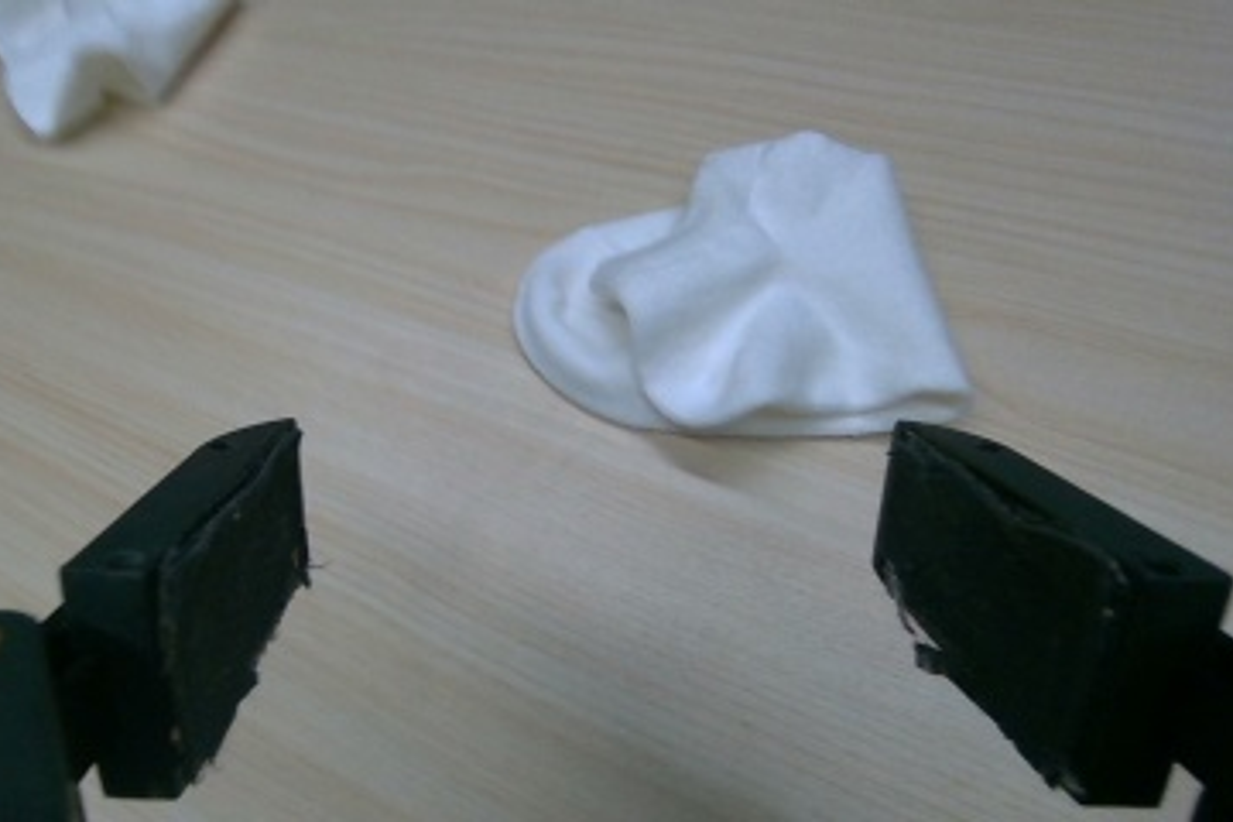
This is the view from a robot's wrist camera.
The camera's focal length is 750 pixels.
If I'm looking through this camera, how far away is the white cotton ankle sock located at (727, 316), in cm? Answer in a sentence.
The white cotton ankle sock located at (727, 316) has a depth from the camera of 16.8 centimeters.
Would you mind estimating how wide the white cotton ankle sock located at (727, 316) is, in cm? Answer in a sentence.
The real-world width of the white cotton ankle sock located at (727, 316) is close to 9.7 centimeters.
